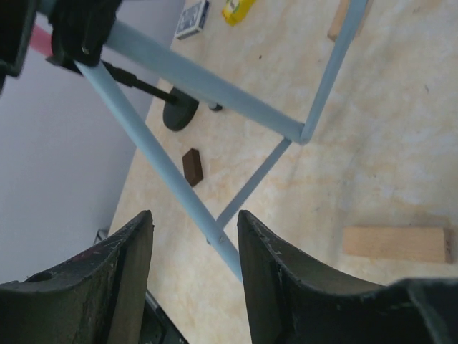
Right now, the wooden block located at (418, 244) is 0.184 m from the gripper tips.
